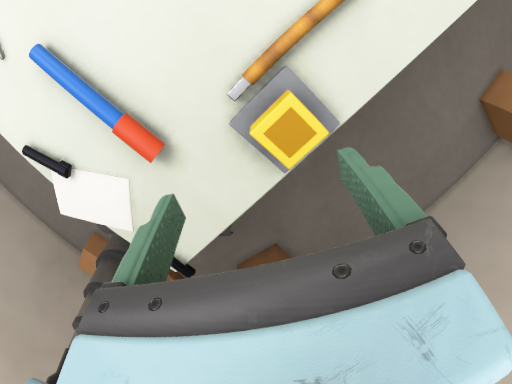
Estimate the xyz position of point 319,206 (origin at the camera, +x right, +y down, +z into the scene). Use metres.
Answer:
(0.315, 0.072, 1.246)

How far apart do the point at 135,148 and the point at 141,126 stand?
0.082 ft

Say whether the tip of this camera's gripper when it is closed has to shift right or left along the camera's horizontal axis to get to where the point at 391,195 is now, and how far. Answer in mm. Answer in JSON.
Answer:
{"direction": "right", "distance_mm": 54}

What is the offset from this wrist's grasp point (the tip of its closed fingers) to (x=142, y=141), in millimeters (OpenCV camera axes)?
(-122, -50, 100)

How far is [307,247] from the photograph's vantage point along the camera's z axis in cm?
138.7

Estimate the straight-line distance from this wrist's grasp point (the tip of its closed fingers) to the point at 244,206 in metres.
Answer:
0.176

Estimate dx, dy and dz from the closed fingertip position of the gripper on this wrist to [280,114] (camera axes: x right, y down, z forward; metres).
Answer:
(0.021, -0.066, 0.069)

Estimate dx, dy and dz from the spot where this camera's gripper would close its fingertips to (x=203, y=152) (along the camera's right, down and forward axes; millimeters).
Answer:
(-61, -42, 136)

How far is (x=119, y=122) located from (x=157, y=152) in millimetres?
55

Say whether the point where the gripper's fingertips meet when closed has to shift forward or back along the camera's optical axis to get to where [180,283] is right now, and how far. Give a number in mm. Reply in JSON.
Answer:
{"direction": "back", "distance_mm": 85}

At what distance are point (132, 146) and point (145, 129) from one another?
0.077ft

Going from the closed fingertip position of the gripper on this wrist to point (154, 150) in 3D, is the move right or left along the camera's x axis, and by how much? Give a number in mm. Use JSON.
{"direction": "left", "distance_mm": 110}

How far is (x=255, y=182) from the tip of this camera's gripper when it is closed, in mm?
157

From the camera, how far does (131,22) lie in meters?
0.208

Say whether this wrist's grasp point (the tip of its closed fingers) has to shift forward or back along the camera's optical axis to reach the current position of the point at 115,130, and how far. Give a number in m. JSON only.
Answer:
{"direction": "forward", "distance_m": 0.091}

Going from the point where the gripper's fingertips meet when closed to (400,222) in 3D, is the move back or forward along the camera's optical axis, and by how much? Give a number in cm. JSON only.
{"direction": "back", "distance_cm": 7.2}

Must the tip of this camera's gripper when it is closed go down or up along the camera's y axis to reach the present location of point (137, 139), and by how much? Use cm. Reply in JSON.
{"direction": "up", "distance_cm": 5.2}

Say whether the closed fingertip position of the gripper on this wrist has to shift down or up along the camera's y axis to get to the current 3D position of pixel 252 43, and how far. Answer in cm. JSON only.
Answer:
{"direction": "up", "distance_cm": 14.5}

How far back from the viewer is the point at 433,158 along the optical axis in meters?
1.104

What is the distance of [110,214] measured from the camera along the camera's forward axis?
332 mm
